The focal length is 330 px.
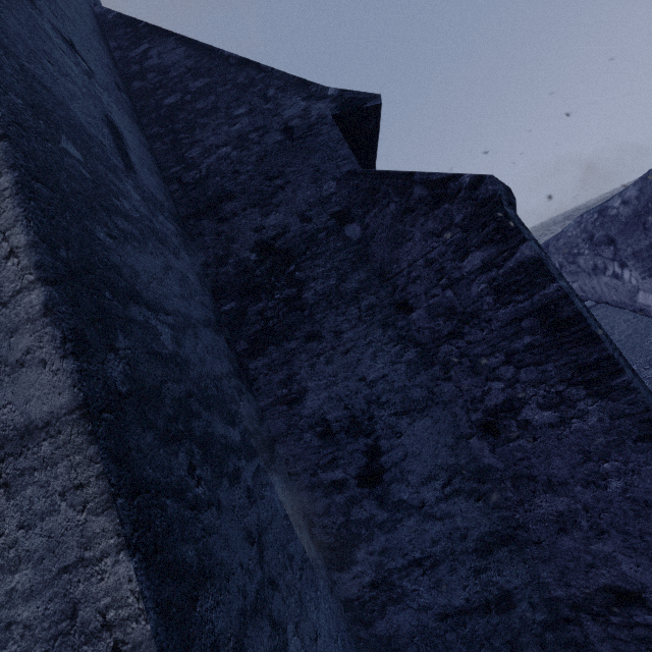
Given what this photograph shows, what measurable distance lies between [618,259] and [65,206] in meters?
6.88

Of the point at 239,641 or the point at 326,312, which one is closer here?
the point at 239,641

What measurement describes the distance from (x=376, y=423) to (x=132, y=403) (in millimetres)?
2543

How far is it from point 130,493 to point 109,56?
246 inches

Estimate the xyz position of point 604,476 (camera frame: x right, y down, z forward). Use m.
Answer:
(2.35, 1.27, 2.75)

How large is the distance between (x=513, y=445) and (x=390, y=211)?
108 inches

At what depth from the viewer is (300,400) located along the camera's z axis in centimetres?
373

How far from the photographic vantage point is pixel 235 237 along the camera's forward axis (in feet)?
13.8

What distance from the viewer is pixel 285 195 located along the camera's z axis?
14.0ft

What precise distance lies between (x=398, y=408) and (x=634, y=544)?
215cm

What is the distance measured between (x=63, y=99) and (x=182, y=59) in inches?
125

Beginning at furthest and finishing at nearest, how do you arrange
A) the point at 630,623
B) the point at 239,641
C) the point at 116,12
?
1. the point at 116,12
2. the point at 630,623
3. the point at 239,641

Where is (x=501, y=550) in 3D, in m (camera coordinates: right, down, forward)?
(1.74, 2.23, 3.23)

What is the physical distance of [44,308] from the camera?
5.00 feet

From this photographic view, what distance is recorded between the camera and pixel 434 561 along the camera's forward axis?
10.8 ft

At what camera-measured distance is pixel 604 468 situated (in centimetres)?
275

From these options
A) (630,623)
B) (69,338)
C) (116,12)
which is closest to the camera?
(69,338)

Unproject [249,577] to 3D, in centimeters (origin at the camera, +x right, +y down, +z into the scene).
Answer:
(-46, 151, 196)

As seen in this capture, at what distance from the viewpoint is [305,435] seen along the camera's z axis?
12.0 ft

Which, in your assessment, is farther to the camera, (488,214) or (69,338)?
(488,214)

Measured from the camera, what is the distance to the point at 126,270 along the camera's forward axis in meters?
2.30

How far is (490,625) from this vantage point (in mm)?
3125

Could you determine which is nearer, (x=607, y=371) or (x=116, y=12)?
(x=607, y=371)
